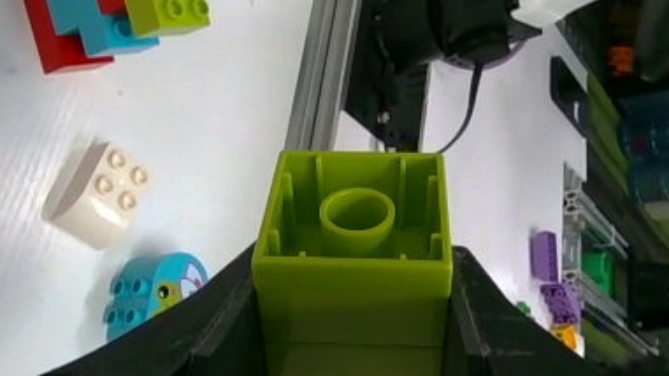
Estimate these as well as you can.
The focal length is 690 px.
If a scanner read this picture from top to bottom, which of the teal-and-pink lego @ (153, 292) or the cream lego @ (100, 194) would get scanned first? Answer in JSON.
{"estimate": "the cream lego"}
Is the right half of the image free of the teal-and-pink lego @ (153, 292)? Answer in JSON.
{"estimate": "yes"}
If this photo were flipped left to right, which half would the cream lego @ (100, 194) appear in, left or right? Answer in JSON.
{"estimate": "right"}
